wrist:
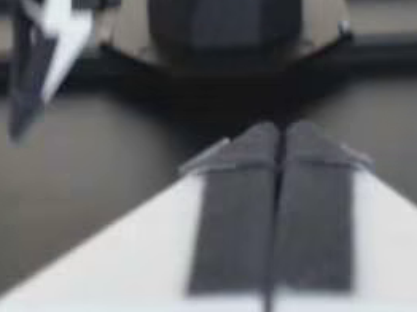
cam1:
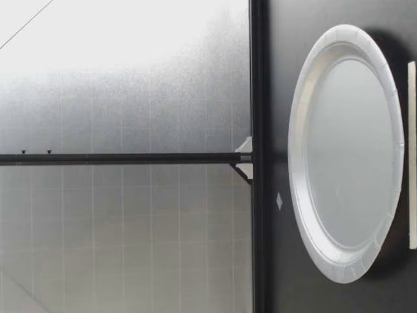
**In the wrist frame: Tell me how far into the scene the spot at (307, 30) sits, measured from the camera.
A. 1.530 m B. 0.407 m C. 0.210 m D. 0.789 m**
D

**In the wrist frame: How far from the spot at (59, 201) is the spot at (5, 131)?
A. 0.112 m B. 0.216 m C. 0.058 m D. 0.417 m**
A

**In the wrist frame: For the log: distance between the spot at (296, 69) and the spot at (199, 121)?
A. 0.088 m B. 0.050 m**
A

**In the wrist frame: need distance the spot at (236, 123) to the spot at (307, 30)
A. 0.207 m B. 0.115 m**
B

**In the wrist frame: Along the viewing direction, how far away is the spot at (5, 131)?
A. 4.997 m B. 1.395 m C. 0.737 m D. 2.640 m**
C

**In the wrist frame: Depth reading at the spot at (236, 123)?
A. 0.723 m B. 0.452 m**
A

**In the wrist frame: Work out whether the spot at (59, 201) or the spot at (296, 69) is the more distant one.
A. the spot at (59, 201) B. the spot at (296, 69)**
B

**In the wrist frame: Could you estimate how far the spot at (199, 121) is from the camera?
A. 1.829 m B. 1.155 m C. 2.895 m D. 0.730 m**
D

